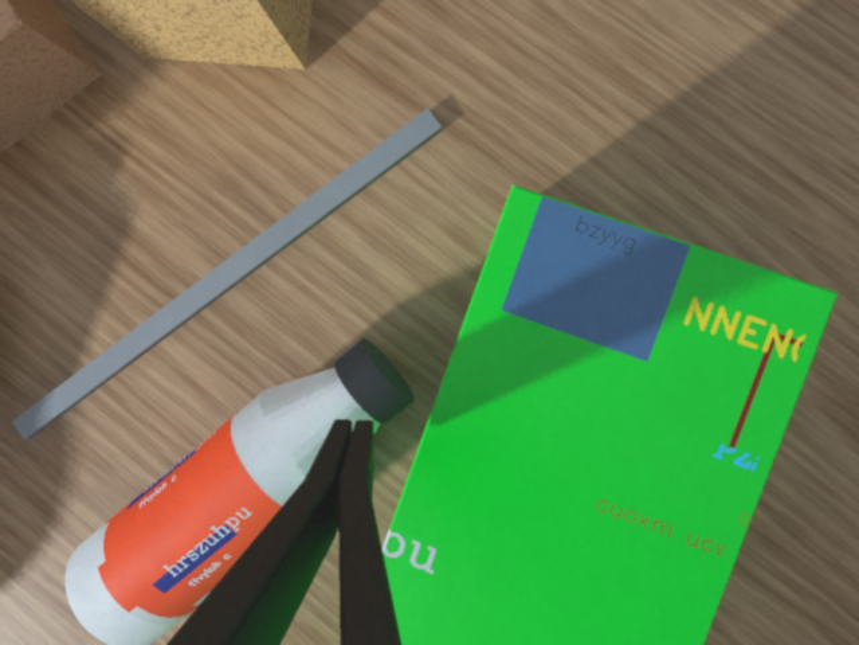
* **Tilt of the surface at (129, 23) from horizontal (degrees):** 90°
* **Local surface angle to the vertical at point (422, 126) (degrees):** 90°
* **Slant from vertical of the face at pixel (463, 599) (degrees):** 90°
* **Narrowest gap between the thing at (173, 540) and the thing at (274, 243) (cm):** 5 cm
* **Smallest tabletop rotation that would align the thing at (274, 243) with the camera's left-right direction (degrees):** 36°
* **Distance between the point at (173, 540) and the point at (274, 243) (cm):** 11 cm
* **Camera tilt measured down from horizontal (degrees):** 85°
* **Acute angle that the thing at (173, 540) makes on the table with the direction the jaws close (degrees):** 41°
